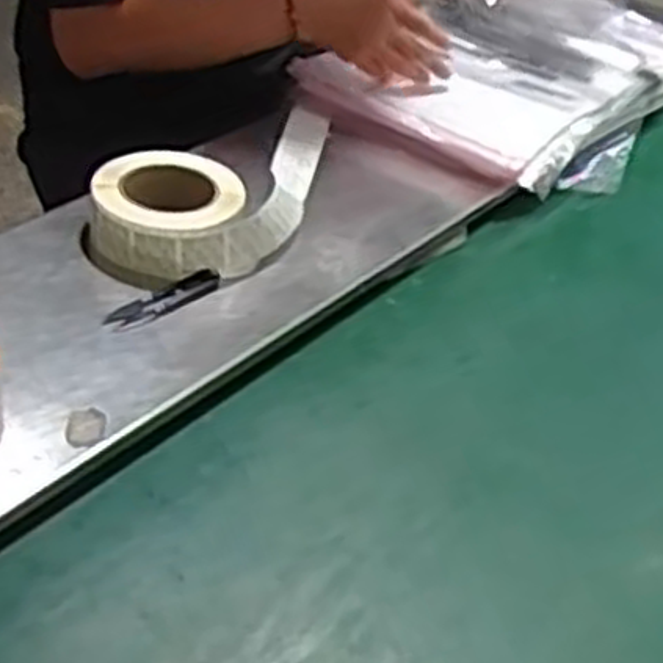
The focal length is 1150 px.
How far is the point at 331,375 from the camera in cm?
87.2

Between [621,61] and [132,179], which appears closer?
[132,179]

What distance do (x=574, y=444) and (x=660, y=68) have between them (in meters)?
0.653

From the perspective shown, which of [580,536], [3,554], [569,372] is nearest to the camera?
[3,554]

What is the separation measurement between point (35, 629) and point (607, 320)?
21.19 inches

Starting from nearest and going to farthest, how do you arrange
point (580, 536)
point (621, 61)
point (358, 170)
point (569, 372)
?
point (580, 536) → point (569, 372) → point (358, 170) → point (621, 61)

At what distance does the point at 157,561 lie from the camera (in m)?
0.708

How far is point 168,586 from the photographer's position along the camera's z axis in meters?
0.691

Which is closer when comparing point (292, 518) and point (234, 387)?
point (292, 518)

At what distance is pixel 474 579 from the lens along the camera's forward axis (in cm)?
72.3

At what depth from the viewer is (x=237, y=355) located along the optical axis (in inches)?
33.19

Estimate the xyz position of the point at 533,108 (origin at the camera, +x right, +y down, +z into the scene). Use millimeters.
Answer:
(204, -225, 1174)

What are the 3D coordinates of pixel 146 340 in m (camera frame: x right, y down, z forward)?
(-0.136, 0.007, 0.840)

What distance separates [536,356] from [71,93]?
0.715 metres

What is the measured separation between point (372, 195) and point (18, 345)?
15.34 inches

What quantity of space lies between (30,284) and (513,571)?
41.7 cm

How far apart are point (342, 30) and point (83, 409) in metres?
0.564

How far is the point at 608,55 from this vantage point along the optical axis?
4.097ft

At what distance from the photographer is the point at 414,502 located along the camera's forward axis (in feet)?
2.530

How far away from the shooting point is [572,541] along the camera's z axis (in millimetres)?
756

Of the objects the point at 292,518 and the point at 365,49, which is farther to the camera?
the point at 365,49

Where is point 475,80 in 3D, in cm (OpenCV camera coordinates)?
(15.1, -26.3, 121.3)

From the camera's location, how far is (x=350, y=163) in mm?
1132
